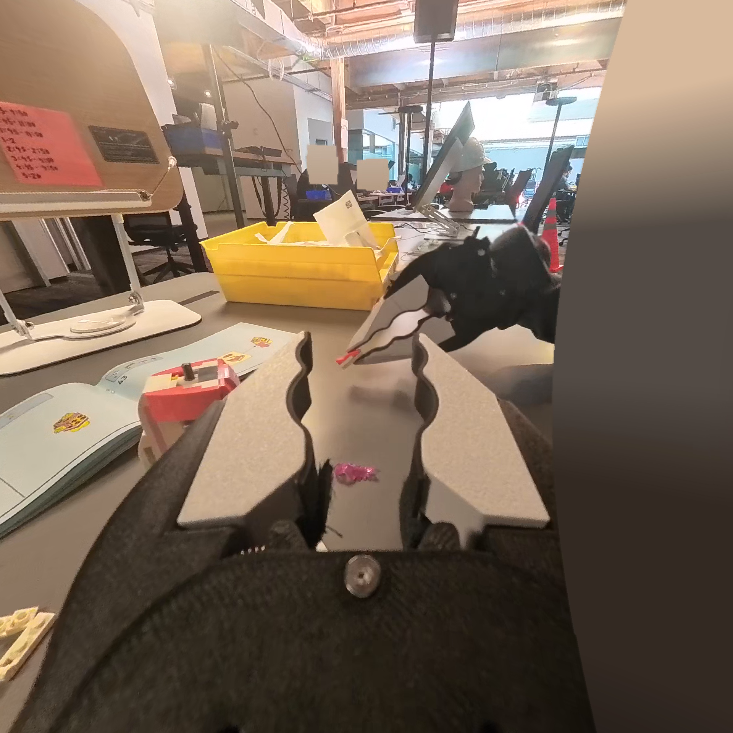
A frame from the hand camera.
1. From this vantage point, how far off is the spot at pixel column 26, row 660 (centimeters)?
13.0 cm
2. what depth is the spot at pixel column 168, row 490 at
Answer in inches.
2.6 in
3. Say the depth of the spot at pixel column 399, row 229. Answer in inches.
52.3 in
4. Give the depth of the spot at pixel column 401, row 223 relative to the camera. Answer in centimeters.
155.3 cm
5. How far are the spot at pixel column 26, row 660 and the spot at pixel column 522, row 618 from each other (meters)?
0.206 m
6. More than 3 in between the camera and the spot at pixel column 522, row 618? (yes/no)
No
